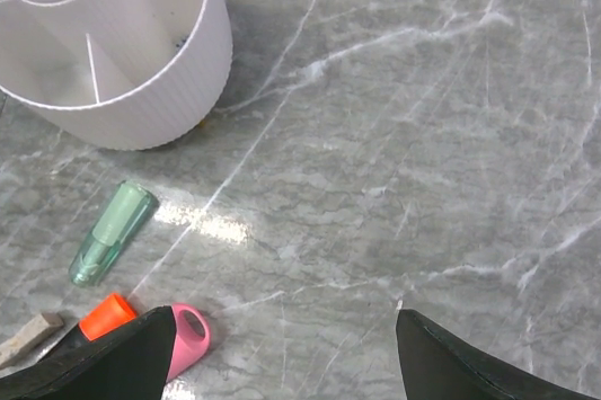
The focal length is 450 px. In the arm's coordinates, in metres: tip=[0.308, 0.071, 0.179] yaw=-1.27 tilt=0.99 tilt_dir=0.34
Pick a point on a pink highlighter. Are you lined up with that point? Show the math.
Pink highlighter: pixel (191, 345)
Going straight down, the gripper lands at: (310, 314)
Offset right in the picture ≈ -0.075 m
Offset up in the picture ≈ -0.020 m
Picture right, in the arm's axes = (cos(yaw), sin(yaw)) = (cos(-1.27), sin(-1.27)) = (0.296, -0.955)
Picture up, in the arm's axes = (-sin(yaw), cos(yaw)) = (0.955, 0.296)
Move = offset right · picture right + offset up · picture up = -0.075 · (0.296, -0.955) + (-0.020) · (0.955, 0.296) = (-0.041, 0.066) m
Goal = tip + move = (0.308, 0.071) + (-0.041, 0.066) = (0.267, 0.137) m
Length of the move = √((-0.041)² + 0.066²) = 0.078 m
Lined up (within 0.02 m)? 0.078 ≥ 0.02, so no
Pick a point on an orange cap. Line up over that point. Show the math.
Orange cap: pixel (113, 313)
Going straight down, the gripper lands at: (310, 314)
Offset right in the picture ≈ -0.137 m
Offset up in the picture ≈ 0.002 m
Picture right, in the arm's axes = (cos(yaw), sin(yaw)) = (cos(-1.27), sin(-1.27)) = (0.296, -0.955)
Picture up, in the arm's axes = (-sin(yaw), cos(yaw)) = (0.955, 0.296)
Move = offset right · picture right + offset up · picture up = -0.137 · (0.296, -0.955) + 0.002 · (0.955, 0.296) = (-0.039, 0.131) m
Goal = tip + move = (0.308, 0.071) + (-0.039, 0.131) = (0.269, 0.202) m
Length of the move = √((-0.039)² + 0.131²) = 0.137 m
Lined up before moving (within 0.02 m)? 0.137 ≥ 0.02, so no
